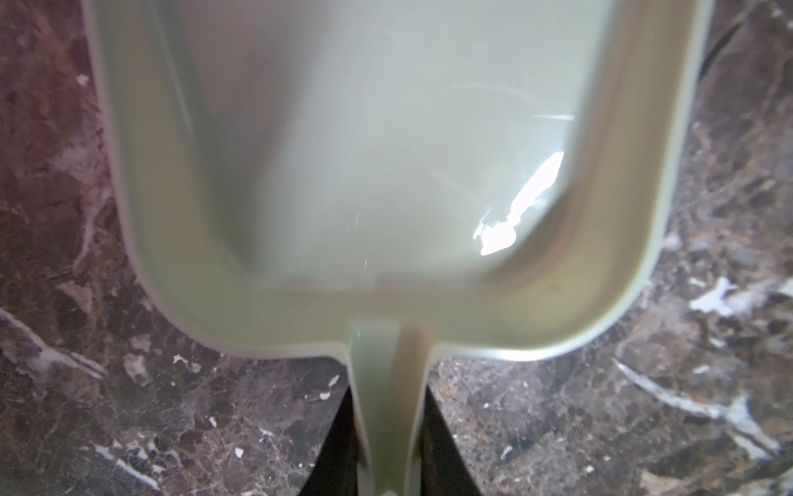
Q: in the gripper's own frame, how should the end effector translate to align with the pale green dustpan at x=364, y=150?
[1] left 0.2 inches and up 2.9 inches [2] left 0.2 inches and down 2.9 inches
[1] left 0.2 inches and up 2.9 inches
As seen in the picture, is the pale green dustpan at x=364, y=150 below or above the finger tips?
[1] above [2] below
[1] above
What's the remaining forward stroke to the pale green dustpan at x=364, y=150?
1.0 inches
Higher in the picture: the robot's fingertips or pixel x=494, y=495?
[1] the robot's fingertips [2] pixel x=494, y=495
[1] the robot's fingertips
